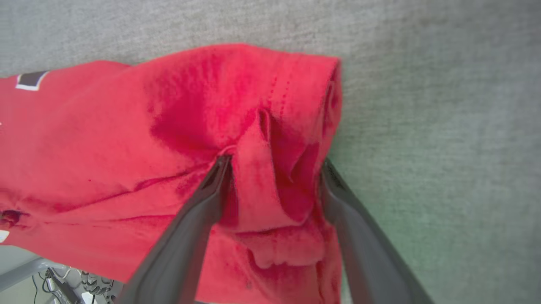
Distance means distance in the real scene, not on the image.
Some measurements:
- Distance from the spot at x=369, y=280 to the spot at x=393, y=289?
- 0.6 cm
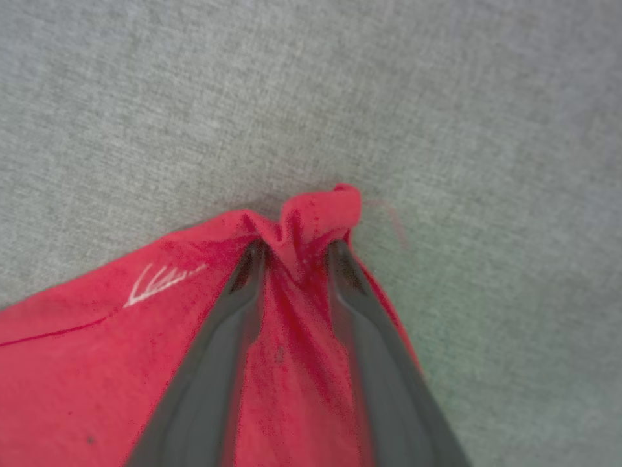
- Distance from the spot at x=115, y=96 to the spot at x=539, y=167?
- 11.2 cm
